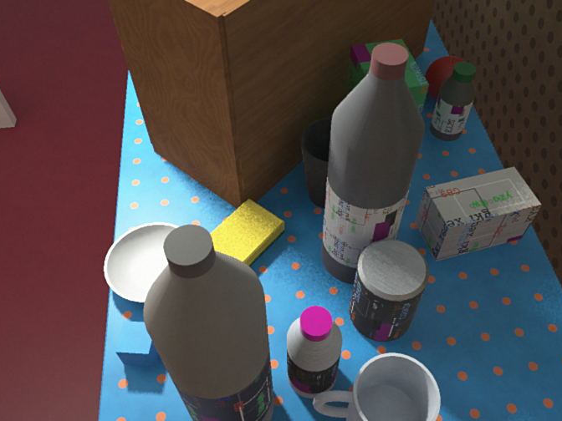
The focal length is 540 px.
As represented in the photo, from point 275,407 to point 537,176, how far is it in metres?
0.86

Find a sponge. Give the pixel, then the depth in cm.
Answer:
(247, 232), 68.4 cm

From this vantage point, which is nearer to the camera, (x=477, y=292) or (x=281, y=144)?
(x=477, y=292)

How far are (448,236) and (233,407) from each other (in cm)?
33.2

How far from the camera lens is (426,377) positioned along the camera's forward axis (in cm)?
51.2

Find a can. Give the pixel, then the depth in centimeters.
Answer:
(387, 289), 53.4 centimeters

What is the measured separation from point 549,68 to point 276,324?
81.6 centimetres

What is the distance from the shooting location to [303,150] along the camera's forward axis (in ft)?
2.17

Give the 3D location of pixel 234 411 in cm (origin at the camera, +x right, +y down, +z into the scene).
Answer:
(-4.0, 17.3, 46.2)

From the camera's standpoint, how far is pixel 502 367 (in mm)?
595

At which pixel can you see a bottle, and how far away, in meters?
[370, 162], 0.485 meters

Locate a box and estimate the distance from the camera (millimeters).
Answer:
[476,213], 634 millimeters

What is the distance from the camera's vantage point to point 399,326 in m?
0.58

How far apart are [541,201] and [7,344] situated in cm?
152.8

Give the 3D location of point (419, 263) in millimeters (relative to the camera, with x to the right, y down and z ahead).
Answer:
(144, 55, 552)

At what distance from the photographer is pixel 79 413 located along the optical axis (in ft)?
4.95

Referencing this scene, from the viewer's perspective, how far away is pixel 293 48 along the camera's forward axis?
61.3 centimetres

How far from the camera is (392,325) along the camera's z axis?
577mm

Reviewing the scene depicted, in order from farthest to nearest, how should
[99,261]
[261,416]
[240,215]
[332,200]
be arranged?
1. [99,261]
2. [240,215]
3. [332,200]
4. [261,416]

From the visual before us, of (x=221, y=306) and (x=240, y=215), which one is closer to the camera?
(x=221, y=306)

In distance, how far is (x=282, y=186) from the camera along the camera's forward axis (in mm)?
760
